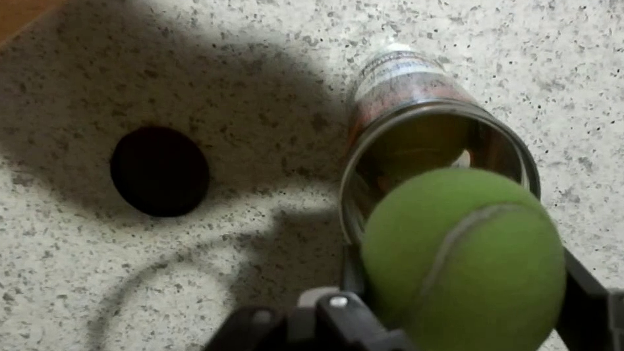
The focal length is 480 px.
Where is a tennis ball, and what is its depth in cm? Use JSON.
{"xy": [462, 250], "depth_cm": 13.3}
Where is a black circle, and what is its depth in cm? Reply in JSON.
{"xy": [158, 162], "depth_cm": 39.4}
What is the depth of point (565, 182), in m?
0.42
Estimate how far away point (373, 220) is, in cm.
15.2
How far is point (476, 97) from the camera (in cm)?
38.5
